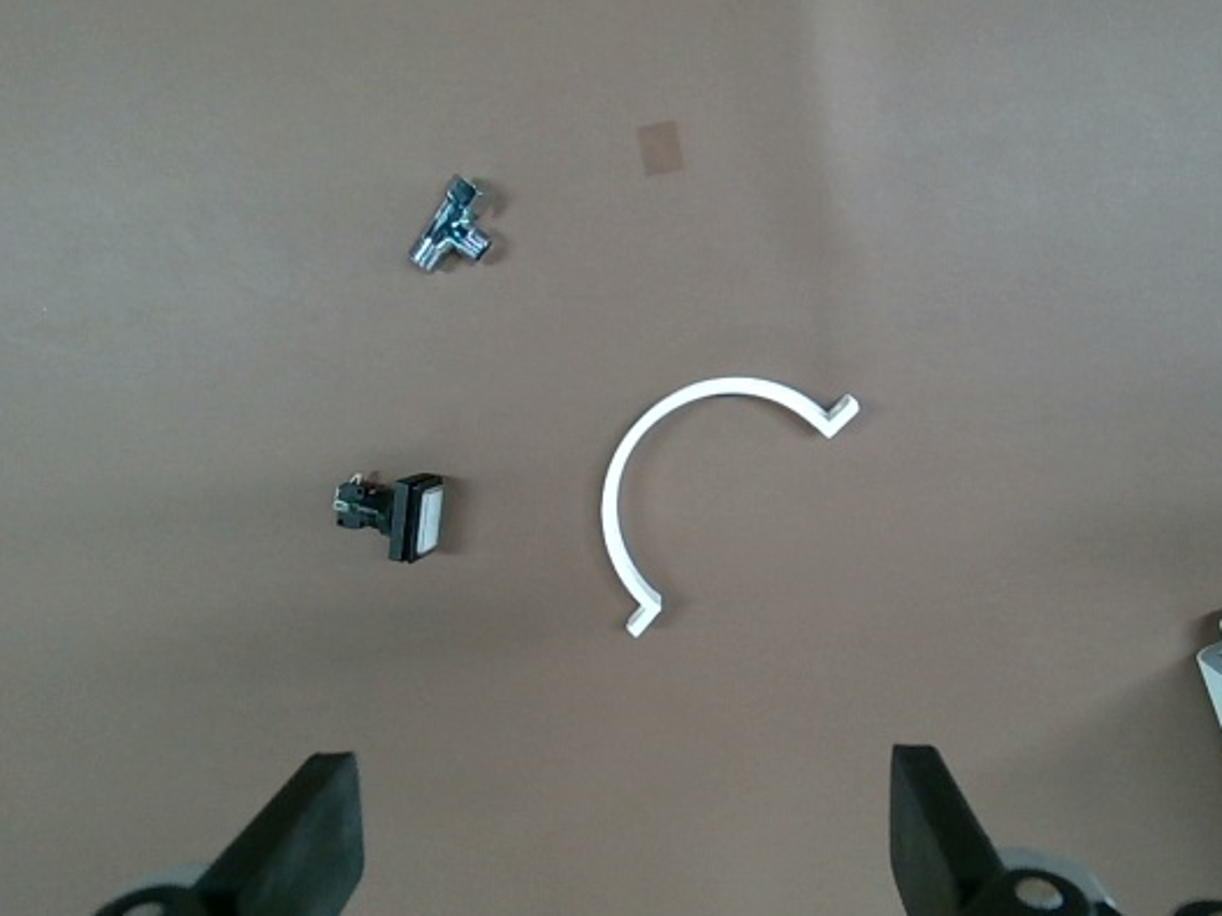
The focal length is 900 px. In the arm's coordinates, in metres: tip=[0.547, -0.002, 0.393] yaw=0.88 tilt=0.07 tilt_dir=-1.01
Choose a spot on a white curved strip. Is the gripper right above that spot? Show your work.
White curved strip: pixel (638, 437)
Going straight down, the gripper lands at: (684, 429)
Offset right in the image ≈ -0.029 m
Offset up in the image ≈ -0.004 m
Image right, in the arm's axes = (cos(yaw), sin(yaw)) = (cos(0.88), sin(0.88)) = (0.637, 0.771)
Image up, in the arm's axes = (-sin(yaw), cos(yaw)) = (-0.771, 0.637)
Move = offset right × image right + offset up × image up = -0.029 × (0.637, 0.771) + (-0.004) × (-0.771, 0.637) = (-0.015, -0.025) m
New position = tip + move = (0.547, -0.002) + (-0.015, -0.025) = (0.532, -0.027) m
Length of the move = √((-0.015)² + (-0.025)²) = 0.029 m
Lined up (within 0.02 m)? 0.029 ≥ 0.02, so no
